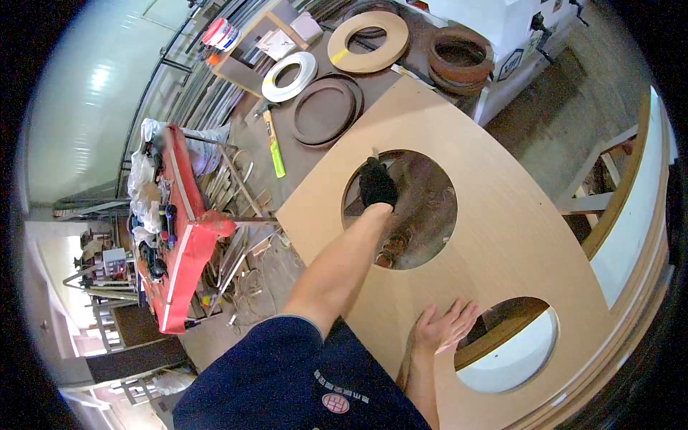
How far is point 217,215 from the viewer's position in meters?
0.98

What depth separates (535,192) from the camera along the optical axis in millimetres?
384

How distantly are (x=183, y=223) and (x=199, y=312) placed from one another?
139.9 cm

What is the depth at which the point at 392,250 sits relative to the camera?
4.216ft

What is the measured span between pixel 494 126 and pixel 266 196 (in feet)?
5.22

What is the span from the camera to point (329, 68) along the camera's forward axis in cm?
62.1

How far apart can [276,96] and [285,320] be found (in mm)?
734

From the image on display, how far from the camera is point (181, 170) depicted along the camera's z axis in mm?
1009

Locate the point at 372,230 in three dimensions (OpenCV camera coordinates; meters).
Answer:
(0.047, 0.027, 0.402)

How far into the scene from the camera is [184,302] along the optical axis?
1233mm

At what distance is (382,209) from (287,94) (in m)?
0.55

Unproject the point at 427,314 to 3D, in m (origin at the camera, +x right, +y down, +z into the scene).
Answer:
(0.184, 0.225, 0.440)

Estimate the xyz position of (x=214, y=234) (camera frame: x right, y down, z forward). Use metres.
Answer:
(-0.710, 0.107, 1.038)

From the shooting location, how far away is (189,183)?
3.258ft

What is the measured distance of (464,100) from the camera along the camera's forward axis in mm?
590

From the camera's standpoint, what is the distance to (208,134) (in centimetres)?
180.9

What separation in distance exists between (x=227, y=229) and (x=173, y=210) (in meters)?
0.33
